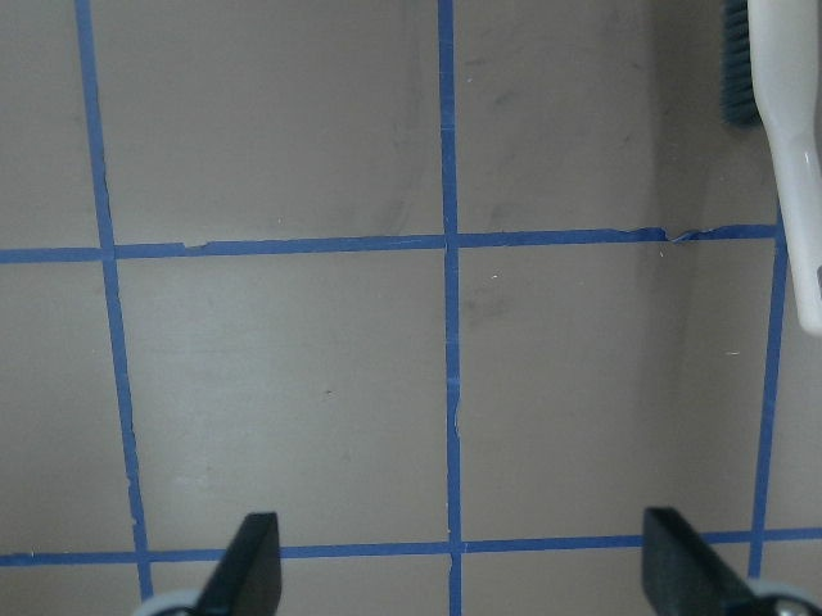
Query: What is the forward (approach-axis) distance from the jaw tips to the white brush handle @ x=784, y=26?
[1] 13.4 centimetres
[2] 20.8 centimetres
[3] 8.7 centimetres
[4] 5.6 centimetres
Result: [2]
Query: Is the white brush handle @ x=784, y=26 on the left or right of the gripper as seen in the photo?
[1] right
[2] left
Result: [1]
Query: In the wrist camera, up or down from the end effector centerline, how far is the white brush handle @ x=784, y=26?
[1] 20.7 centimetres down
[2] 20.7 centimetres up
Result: [2]
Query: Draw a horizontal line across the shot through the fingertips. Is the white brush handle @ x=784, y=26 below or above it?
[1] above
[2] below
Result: [1]
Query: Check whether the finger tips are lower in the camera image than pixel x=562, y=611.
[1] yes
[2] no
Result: [2]
